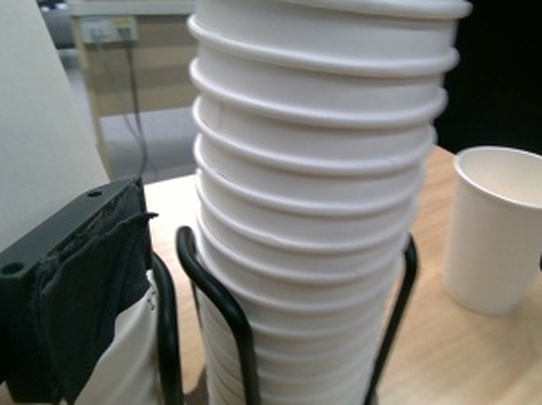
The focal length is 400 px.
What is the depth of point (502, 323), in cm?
29.9
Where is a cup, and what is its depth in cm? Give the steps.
Pixel: (510, 177)
Endpoints: (454, 299), (527, 154)
Span in pixels = sqrt((527 - 454)^2 + (299 - 154)^2) = 162 px
Actual span: about 12.6 cm
Distance from the camera = focal length * actual span / span in pixels = 400 * 12.6 / 162 = 31.1 cm
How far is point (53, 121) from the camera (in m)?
0.091
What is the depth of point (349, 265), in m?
0.132
